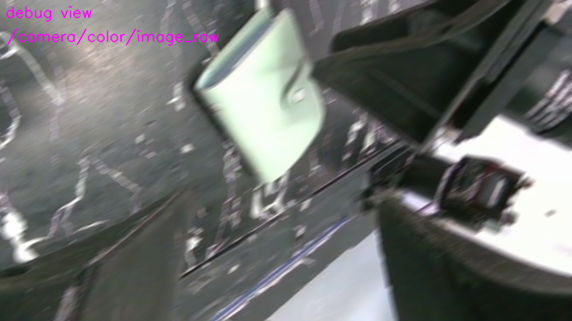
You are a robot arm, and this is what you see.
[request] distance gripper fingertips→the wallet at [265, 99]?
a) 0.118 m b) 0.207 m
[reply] a)
